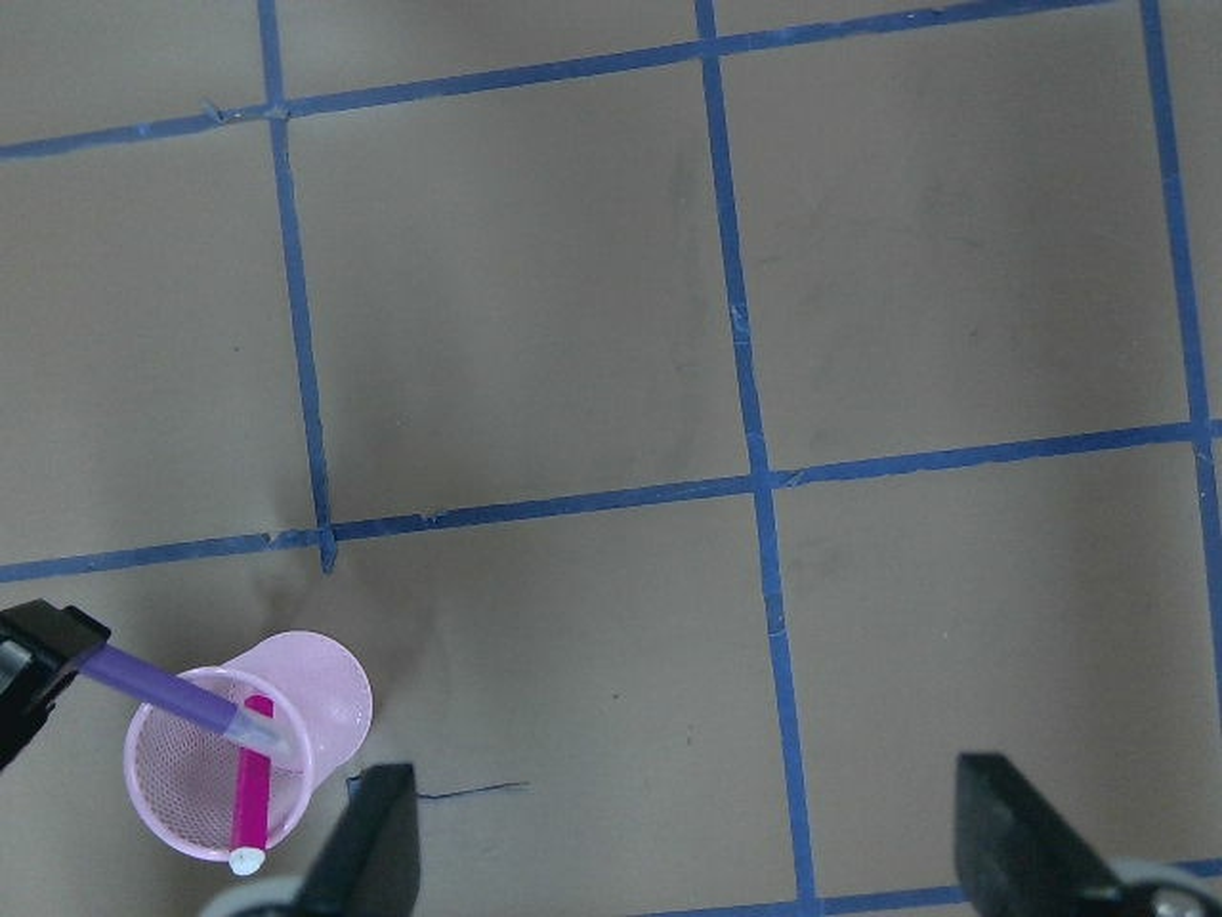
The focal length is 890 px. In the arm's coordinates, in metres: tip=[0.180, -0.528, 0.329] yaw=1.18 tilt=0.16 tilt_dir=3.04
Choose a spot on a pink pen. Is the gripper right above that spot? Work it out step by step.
Pink pen: at (252, 797)
Spot straight below the gripper: (667, 586)
Offset right in the image ~ -0.199 m
Offset up in the image ~ -0.087 m
Image right, in the arm's axes = (cos(yaw), sin(yaw)) = (cos(1.18), sin(1.18)) = (0.381, 0.925)
Image up, in the arm's axes = (-sin(yaw), cos(yaw)) = (-0.925, 0.381)
Move = offset right * image right + offset up * image up = -0.199 * (0.381, 0.925) + (-0.087) * (-0.925, 0.381) = (0.005, -0.217) m
Target = tip + move = (0.180, -0.528) + (0.005, -0.217) = (0.185, -0.745) m
Distance to move = sqrt(0.005**2 + (-0.217)**2) = 0.217 m
Lined up (within 0.02 m)? 0.217 >= 0.02, so no
